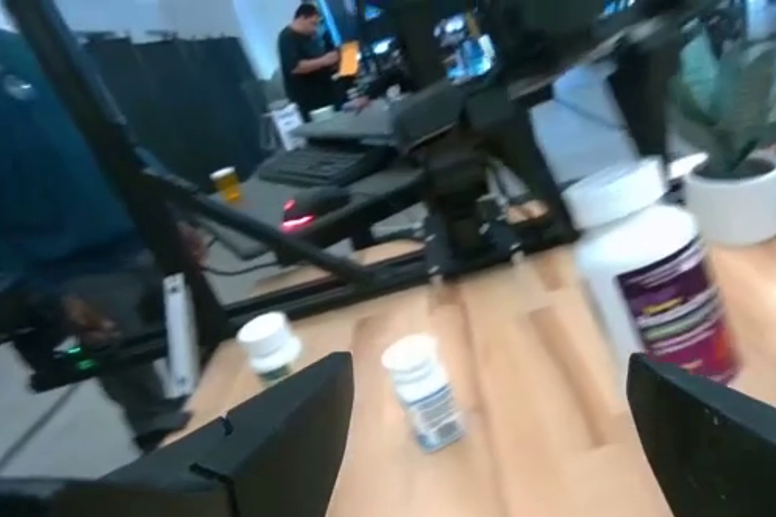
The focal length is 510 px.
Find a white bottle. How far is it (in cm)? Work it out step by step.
Position in the image: (637, 249)
Opposite edges: (591, 298), (704, 264)
Size in pixels = √((704 − 591)² + (298 − 264)²) = 118 px
True size ≈ 5.7 cm
Distance = focal length × true size ÷ size in pixels = 510 × 5.7 ÷ 118 = 24.6 cm
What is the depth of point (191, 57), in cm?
425.5
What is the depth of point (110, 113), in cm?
55.3
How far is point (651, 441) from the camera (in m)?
0.096
